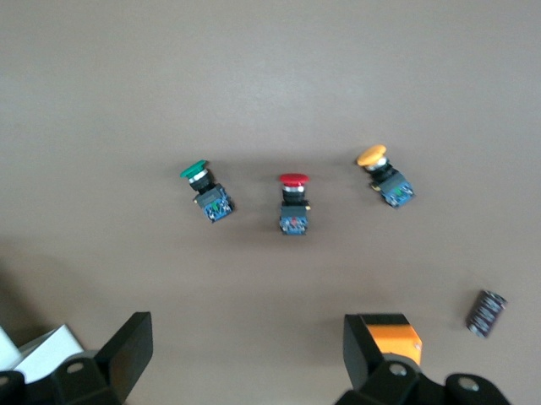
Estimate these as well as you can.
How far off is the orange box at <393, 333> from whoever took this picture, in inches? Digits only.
17.6
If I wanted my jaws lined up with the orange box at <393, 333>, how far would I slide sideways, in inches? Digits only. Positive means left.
-7.1
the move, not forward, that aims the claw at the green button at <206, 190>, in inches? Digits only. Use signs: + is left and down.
[2.9, -1.8]
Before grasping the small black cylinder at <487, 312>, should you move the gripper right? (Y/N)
Y
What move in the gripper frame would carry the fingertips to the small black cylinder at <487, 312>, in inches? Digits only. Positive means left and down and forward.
[-12.6, 5.1, 11.1]
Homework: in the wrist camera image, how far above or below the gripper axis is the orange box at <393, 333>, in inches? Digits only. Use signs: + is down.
6.0
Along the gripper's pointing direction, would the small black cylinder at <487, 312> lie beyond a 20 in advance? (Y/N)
N
